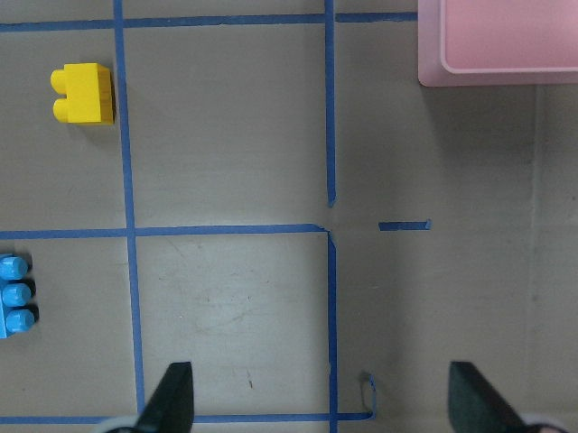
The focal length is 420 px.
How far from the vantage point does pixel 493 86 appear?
0.479m

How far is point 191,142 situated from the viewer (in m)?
0.491

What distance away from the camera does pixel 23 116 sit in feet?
1.613

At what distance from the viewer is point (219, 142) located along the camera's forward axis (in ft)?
1.610

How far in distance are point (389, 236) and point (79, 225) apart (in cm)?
37.2

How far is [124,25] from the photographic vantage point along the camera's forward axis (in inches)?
18.85

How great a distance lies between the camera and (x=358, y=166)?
492mm

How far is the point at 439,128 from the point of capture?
48.6 centimetres

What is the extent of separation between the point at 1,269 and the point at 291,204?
34.2 cm

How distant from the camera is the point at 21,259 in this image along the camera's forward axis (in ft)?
1.617

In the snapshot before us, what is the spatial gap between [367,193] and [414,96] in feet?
0.405

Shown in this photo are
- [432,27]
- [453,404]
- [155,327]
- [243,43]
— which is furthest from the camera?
[155,327]

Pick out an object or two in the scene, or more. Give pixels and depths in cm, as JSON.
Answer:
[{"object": "pink box", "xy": [497, 46], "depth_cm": 47.3}, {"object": "yellow block", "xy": [84, 93], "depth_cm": 45.7}, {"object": "light blue block", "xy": [16, 293], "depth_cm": 48.4}]

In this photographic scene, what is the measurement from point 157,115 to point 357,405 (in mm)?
428

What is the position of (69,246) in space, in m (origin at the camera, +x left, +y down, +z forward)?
(0.269, 0.034, 0.506)

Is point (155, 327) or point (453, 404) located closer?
point (453, 404)

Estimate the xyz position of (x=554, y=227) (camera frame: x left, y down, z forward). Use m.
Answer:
(-0.313, 0.011, 0.497)

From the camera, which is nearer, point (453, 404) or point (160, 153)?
point (453, 404)
